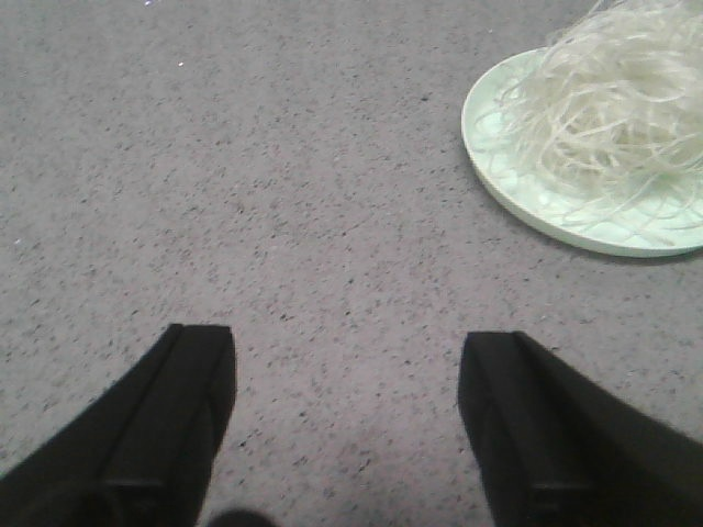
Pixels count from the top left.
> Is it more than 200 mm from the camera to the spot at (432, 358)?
Yes.
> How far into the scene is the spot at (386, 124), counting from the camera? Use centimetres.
Around 37 cm.
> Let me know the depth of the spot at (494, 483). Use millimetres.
Around 89 mm.
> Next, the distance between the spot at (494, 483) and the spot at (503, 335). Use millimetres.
roughly 29 mm
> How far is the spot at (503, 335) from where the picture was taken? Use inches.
4 in, roughly.
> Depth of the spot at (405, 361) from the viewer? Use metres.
About 0.26 m from the camera.
